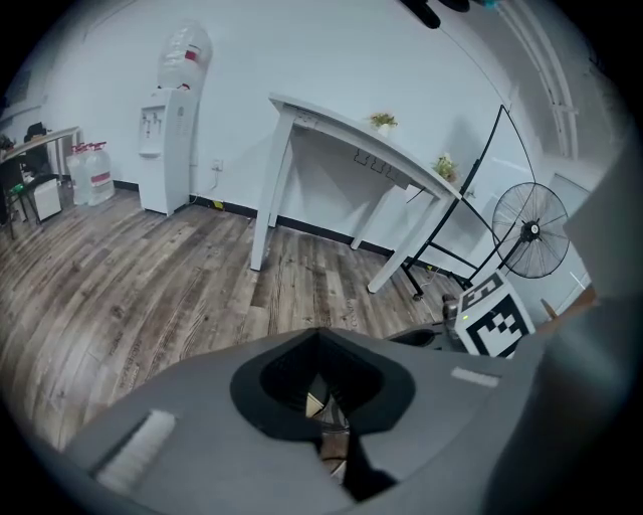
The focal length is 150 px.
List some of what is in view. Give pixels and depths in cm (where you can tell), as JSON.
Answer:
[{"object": "white table", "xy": [351, 126], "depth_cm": 40.4}, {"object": "water dispenser", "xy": [170, 121]}, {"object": "standing fan", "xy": [529, 231]}]

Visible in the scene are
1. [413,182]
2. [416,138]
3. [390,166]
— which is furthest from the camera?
[416,138]

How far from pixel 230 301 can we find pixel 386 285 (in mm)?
1054

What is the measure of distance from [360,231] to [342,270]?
1.538 feet

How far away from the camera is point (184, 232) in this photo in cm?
78.1

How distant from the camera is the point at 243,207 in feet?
3.724

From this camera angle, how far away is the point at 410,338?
181 millimetres

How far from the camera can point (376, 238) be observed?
1.419 m

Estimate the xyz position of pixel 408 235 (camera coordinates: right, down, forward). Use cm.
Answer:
(49.9, -10.1, 76.6)

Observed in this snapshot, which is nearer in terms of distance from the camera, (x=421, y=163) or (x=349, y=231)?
(x=421, y=163)

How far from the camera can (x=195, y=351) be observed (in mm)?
384

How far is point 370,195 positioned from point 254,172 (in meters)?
0.910

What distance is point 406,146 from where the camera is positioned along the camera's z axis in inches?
36.04

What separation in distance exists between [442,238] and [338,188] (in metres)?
1.372

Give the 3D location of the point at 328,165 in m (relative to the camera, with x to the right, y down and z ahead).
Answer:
(0.069, -0.639, 0.999)

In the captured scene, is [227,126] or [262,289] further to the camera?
[227,126]

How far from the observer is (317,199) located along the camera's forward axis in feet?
3.780

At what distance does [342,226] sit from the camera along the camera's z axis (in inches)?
51.61
